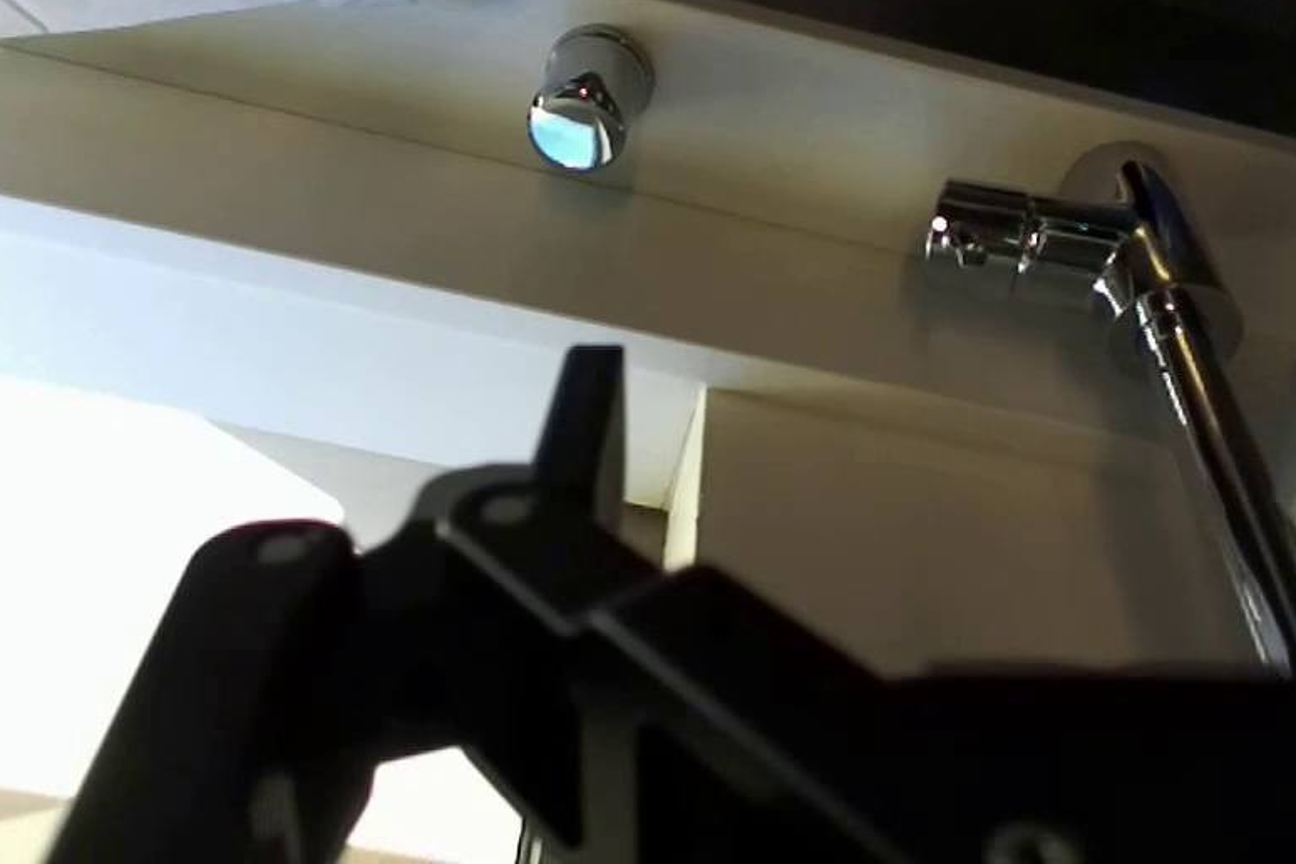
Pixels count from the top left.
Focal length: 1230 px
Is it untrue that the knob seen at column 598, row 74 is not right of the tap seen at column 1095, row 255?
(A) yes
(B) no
(B)
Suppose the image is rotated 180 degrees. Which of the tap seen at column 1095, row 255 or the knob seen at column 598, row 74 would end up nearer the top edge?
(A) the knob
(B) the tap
(B)
